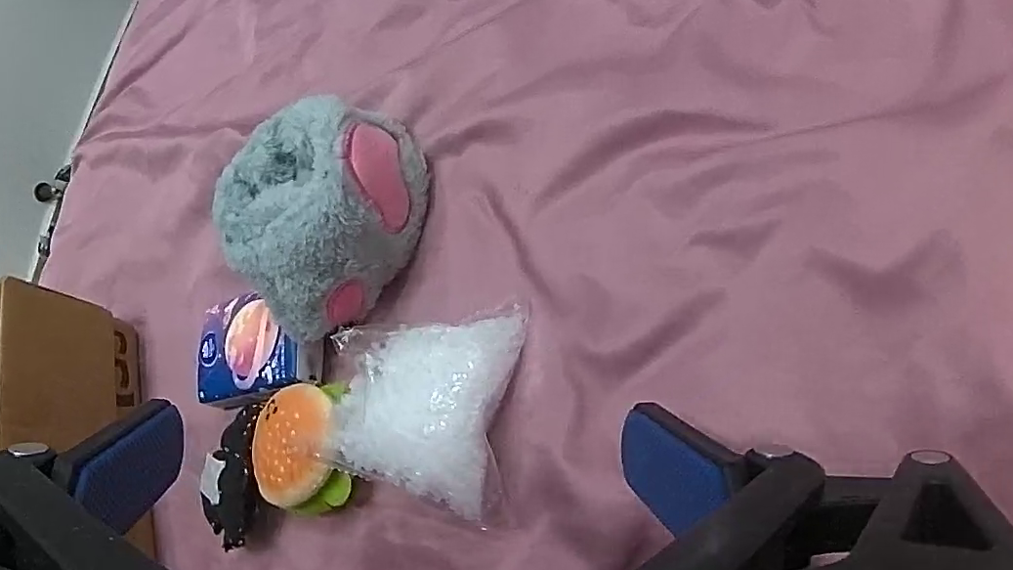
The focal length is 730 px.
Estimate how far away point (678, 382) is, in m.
0.20
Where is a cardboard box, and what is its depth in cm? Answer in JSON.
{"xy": [42, 366], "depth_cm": 33.6}
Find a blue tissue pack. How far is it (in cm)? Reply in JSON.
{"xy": [248, 357], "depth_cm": 31.2}
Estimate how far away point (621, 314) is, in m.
0.23
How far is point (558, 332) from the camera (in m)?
0.24
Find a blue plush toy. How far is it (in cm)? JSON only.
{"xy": [319, 207], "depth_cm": 26.0}
